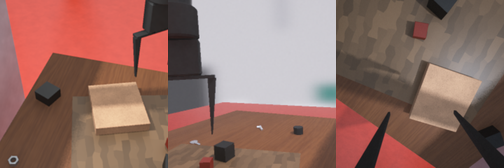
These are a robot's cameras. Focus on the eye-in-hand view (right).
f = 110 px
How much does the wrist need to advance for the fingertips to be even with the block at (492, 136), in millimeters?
The block at (492, 136) is 96 mm ahead.
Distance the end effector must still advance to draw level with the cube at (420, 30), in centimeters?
Close to 10.6 cm.
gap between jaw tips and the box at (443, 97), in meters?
About 0.122 m from the box at (443, 97).
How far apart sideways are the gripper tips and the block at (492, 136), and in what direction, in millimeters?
Roughly 194 mm to the right.
